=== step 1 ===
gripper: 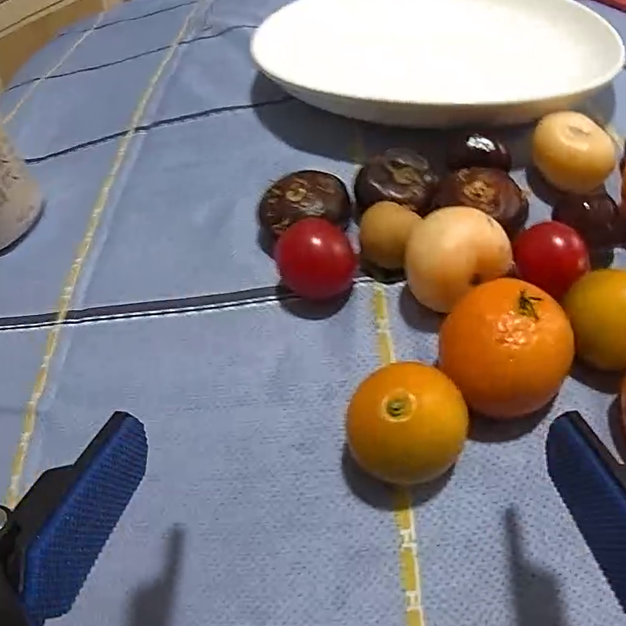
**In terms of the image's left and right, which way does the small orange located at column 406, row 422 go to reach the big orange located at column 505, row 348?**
right

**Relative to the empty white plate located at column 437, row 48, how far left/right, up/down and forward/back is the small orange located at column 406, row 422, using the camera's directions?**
left: 2.1 in / down: 8.3 in / back: 7.9 in

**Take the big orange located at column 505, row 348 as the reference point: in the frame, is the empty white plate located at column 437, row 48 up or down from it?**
up

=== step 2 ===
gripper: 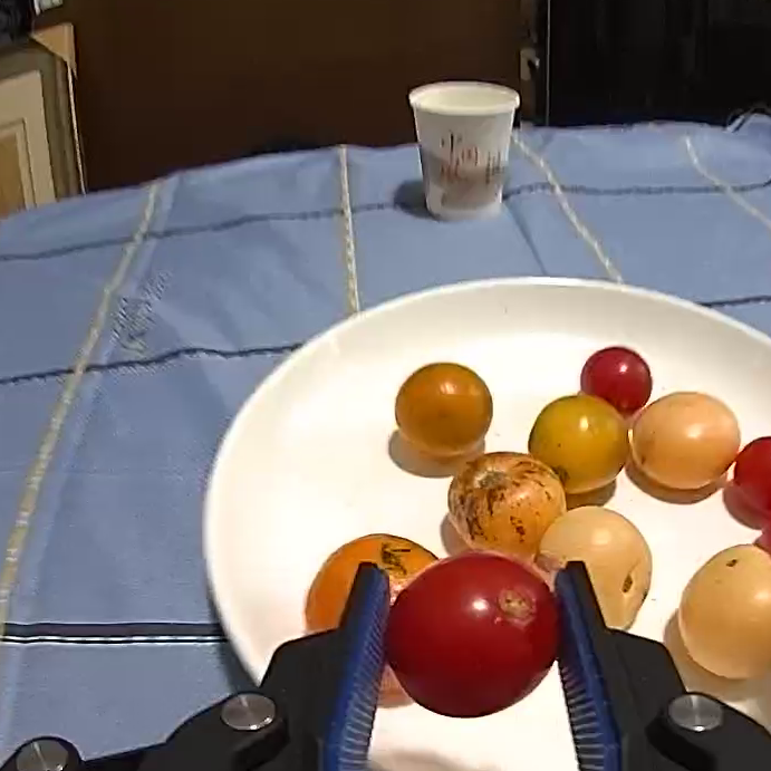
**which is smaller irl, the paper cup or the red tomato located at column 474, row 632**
the red tomato

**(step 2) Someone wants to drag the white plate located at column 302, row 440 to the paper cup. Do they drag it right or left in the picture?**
right

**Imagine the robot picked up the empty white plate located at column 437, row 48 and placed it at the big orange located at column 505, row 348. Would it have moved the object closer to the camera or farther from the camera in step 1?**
closer

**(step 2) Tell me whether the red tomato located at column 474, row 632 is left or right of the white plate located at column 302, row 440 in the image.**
right

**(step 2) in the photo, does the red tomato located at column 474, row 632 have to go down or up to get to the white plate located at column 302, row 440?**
up

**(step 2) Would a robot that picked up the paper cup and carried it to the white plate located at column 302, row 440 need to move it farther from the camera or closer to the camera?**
closer

